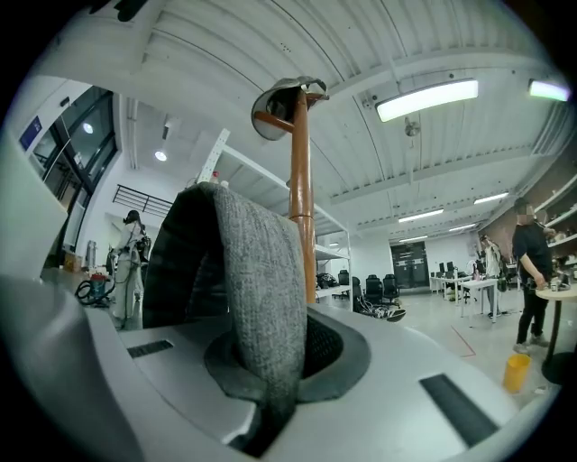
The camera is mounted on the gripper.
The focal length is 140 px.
### As seen in the photo, which lies farther from the camera: the spot at 353,249 or the spot at 383,143?
the spot at 353,249

### At what distance from the camera does the spot at 390,301 appear?
12.7 ft

### How far back from the lens is the spot at 353,144?
5.5 ft

### What's the camera's distance to the spot at 256,153?
6.1 ft

### What distance separates the spot at 256,117 from the camera?
0.7 ft

### how far is it the spot at 383,143 to the spot at 390,301
16.2 ft

### Work out how far the spot at 379,234 is from the camera's viewpoint.
16.0 ft

